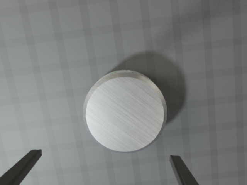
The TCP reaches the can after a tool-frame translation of 12 mm right, 6 mm up and 71 mm forward.
